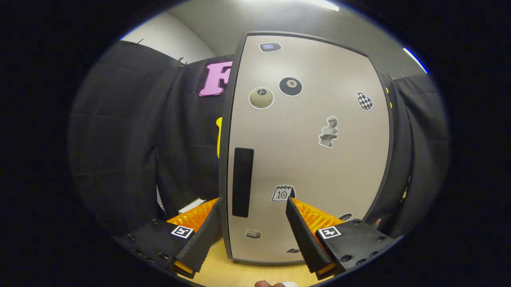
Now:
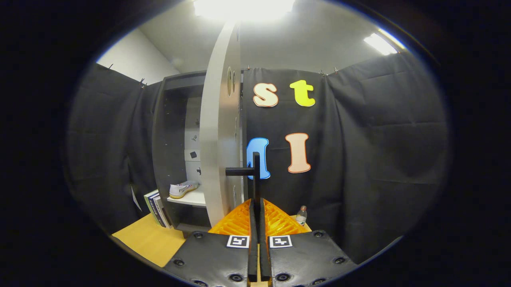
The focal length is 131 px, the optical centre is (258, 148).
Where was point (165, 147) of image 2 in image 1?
moved
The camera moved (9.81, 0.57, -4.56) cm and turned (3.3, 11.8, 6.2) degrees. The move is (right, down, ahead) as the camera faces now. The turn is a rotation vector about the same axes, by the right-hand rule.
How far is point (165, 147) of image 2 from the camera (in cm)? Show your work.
Same point in image 1: it moved, so can't triangulate
Estimated depth ~ 15.5 cm
